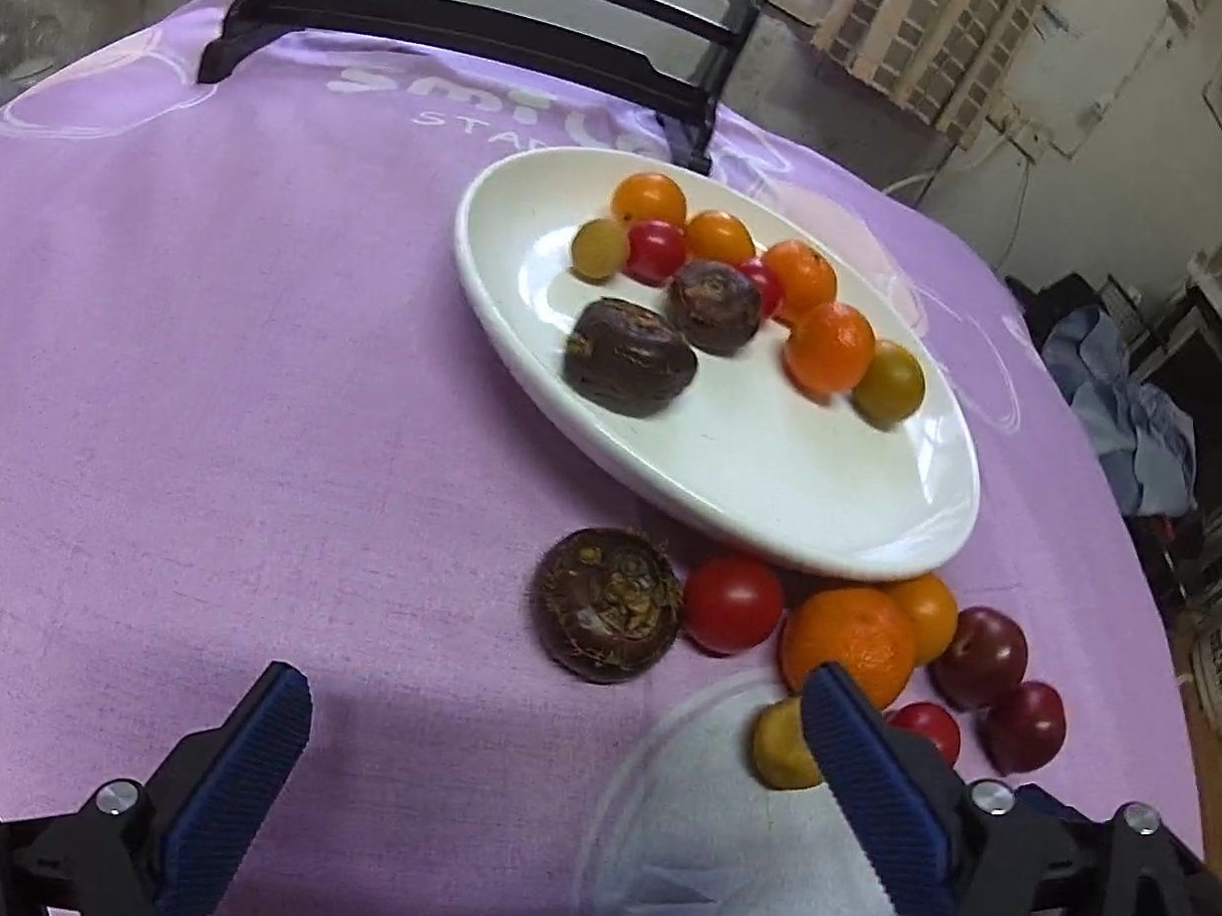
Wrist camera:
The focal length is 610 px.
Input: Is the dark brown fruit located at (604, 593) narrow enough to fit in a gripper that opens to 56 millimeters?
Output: Yes.
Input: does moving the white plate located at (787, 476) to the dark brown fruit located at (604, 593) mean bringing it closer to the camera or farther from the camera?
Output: closer
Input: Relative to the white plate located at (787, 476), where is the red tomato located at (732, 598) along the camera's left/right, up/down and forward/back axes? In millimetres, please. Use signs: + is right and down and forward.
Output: (-41, +36, -61)
